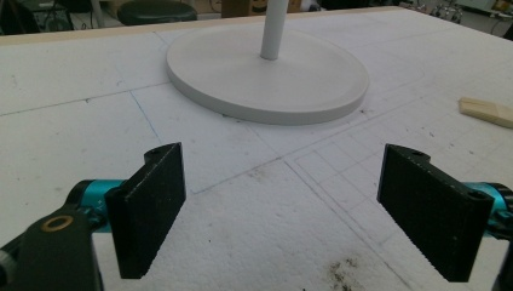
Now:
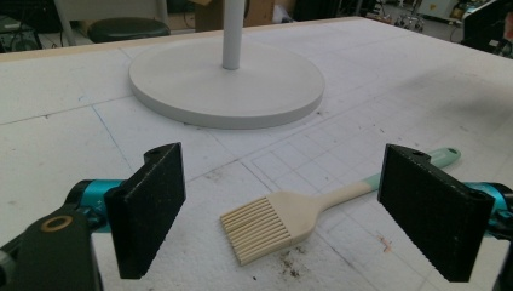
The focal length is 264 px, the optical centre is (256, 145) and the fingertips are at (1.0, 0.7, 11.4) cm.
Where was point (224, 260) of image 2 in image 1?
[271, 267]
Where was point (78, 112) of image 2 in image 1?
[117, 97]
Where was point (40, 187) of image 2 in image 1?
[84, 174]
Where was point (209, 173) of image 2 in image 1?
[252, 171]
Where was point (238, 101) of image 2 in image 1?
[279, 94]
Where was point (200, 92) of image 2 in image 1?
[239, 83]
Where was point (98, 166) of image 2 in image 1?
[139, 156]
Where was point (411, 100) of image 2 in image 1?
[463, 101]
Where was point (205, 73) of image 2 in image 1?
[243, 62]
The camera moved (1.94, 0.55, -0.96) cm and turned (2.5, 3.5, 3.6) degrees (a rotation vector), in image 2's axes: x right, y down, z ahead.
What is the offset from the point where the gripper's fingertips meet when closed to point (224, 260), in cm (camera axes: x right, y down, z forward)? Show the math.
Same point in image 1: (271, 267)
Lens distortion: small
Without the rotation = (271, 267) rotated by (-2.5, -3.5, -3.6) degrees = (263, 280)
Parallax in x = 263 - 224 = 39 px
Pixels from centre = 263 - 256 = 7 px
Depth = (focal length * move right - pixels from centre * move ahead) / parallax = (264 * 1.94 - 7 * (-0.96)) / 39 = (512.16 - (-6.72)) / 39 = 518.88 / 39 = 13.3 cm
Right of the camera = (x - centre x) * depth / focal length = (224 - 256) * 13.3 / 264 = -1.6 cm
Down from the camera = (y - centre y) * depth / focal length = (260 - 145) * 13.3 / 264 = 5.8 cm
From the fingertips = (right, down, depth) - fingertips = (-1.6, 5.8, 13.3) - (1.0, 0.7, 11.4) = (-2.6, 5.1, 1.9) cm
If I closed now, would that point be between the fingertips? no
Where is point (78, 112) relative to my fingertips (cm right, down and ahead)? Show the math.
Same point in image 1: (117, 97)
Lens distortion: small, but the parallax is too slight for a reliable depth
Depth ≈ 21.6 cm
Right of the camera ≈ -14.8 cm
Down from the camera ≈ -2.8 cm
From the fingertips = (right, down, depth) - fingertips = (-14.8, -2.8, 21.6) - (1.0, 0.7, 11.4) = (-15.8, -3.5, 10.2) cm
If I closed now, would that point be between the fingertips? no
